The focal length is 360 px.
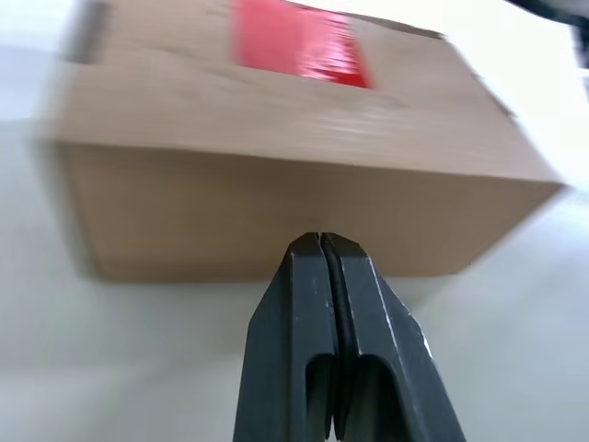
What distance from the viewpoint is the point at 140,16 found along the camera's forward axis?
10.6 cm

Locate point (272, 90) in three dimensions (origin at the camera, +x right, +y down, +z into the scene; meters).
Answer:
(-0.006, -0.035, 0.098)

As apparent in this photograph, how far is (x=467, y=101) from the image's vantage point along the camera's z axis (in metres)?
0.128

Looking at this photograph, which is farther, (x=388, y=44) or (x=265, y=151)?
(x=388, y=44)

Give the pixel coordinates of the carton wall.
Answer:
(277, 207)

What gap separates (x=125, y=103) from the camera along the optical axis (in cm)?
8.0

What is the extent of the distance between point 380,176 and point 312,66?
4.6 cm

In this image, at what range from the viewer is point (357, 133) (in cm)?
9.5

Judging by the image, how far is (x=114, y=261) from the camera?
0.103 m

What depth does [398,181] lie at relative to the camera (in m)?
0.094

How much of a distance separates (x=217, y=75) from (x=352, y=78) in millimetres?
44

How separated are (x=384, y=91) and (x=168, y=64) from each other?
2.55 inches

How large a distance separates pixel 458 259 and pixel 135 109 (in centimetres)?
12.1

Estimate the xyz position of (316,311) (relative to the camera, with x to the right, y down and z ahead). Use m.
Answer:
(0.004, 0.015, 0.061)

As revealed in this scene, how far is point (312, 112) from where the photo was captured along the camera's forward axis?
96mm

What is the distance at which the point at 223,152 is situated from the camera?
3.01 inches

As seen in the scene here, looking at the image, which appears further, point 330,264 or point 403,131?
point 403,131
